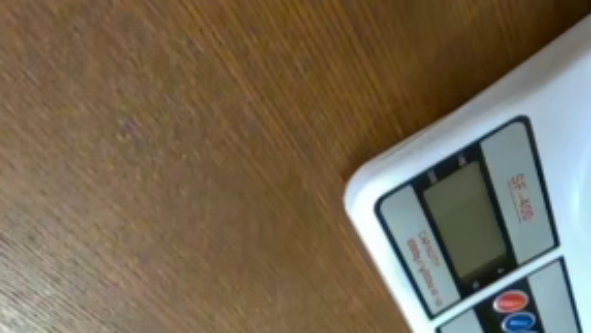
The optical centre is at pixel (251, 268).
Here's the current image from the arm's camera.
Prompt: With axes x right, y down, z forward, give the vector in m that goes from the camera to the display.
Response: 0.069, -0.023, 0.224

